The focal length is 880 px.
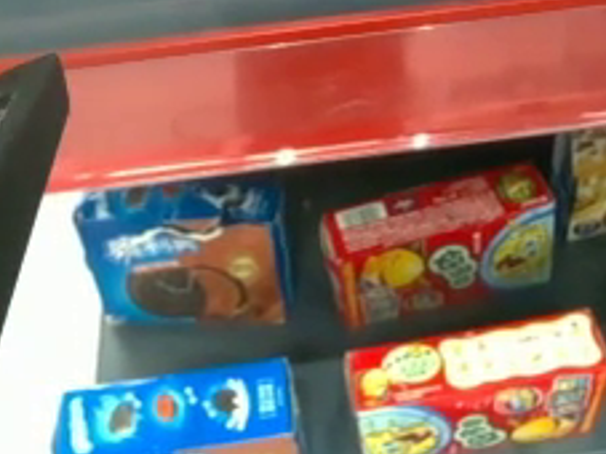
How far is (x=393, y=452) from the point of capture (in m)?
0.52

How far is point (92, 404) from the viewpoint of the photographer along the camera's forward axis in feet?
1.65

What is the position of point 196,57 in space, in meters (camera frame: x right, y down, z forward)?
(-0.028, -0.045, 0.227)

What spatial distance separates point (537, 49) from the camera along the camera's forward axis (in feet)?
0.76

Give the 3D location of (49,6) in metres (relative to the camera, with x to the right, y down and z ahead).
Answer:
(-0.068, -0.060, 0.233)

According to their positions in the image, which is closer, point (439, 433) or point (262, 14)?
point (262, 14)

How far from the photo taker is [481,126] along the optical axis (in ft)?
0.80

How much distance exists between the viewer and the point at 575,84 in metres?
0.24

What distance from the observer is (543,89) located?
239 mm

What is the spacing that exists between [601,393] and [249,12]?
364 mm

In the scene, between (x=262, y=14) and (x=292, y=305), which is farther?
(x=292, y=305)

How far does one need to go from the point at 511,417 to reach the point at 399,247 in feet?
0.40

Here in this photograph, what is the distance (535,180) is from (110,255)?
277 millimetres

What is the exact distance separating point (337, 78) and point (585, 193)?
0.42 m

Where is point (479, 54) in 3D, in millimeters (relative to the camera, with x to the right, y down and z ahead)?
(48, -47, 231)

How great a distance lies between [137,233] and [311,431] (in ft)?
0.53

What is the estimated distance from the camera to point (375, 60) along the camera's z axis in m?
0.23

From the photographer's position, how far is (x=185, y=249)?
1.824ft

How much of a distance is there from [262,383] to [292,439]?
0.03 m

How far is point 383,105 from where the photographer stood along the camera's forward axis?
237 millimetres

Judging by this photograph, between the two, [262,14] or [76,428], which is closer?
[262,14]
